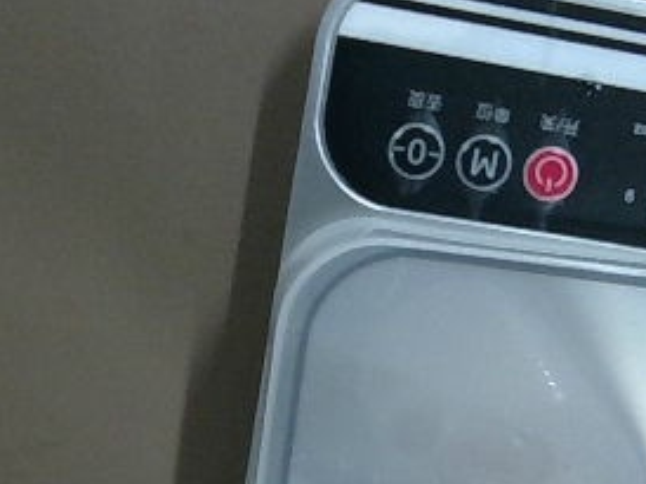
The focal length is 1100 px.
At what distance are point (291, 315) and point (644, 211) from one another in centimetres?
8.0

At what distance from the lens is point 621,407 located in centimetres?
22.4

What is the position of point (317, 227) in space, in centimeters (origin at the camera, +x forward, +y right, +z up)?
(22.9, -0.1, 0.3)

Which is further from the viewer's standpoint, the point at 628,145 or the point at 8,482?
the point at 8,482

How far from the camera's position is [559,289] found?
22.0 cm

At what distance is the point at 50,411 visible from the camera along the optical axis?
0.825ft

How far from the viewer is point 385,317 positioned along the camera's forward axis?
219mm

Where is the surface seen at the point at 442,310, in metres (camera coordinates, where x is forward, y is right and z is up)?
(0.219, 0.024, -0.014)

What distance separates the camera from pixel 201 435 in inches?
10.03

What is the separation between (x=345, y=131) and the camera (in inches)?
8.90

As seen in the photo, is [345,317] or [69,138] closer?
[345,317]

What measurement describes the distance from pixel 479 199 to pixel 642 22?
50 mm

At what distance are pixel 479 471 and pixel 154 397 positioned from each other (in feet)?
0.25

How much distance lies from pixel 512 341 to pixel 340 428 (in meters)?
0.04

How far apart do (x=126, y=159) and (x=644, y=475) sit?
131 millimetres

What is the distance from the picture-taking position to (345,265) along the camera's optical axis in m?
0.22

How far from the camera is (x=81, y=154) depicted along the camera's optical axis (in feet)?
0.80

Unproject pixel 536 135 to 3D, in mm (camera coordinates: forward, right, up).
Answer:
(228, 45, 22)

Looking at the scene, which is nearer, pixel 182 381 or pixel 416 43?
pixel 416 43

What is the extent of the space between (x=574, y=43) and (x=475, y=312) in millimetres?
60

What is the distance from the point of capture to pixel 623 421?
22.5 centimetres
